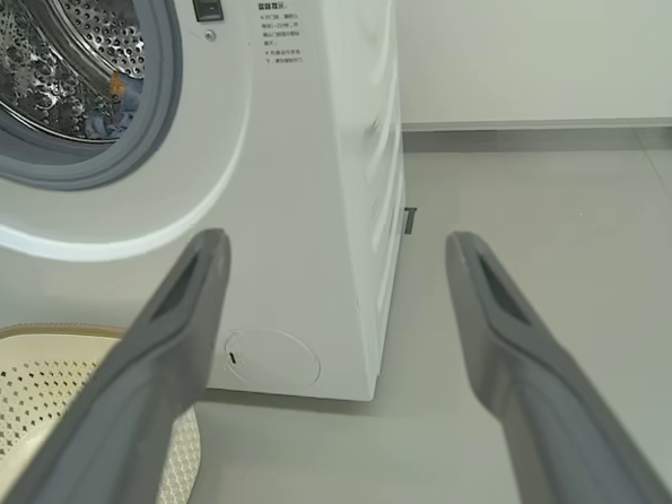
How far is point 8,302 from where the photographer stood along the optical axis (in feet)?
2.01

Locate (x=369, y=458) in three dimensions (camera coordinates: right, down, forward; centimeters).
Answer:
(3.3, 21.1, 60.1)

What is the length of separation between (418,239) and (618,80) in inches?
17.87

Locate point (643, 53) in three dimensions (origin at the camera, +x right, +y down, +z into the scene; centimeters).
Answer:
(51.3, -33.2, 91.7)

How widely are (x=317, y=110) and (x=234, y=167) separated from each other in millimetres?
91

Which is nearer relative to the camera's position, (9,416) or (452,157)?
(9,416)

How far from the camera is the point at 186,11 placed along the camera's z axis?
0.40 m

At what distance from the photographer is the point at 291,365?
603 mm

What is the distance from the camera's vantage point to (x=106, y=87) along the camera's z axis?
665 mm

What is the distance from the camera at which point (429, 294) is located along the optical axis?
0.79 m

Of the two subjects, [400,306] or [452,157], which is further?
[452,157]

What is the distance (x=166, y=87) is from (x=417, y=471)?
43.9 centimetres

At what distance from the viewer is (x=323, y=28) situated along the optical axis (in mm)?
375

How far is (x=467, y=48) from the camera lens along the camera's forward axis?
942 mm

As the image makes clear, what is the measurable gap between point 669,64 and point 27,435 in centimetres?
109.1

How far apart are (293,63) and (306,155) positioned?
0.08 m

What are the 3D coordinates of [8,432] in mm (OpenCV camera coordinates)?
(-366, 201, 624)

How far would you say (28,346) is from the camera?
1.973ft

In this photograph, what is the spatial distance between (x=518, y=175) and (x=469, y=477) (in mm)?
596

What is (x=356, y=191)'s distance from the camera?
497mm

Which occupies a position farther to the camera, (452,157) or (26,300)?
(452,157)
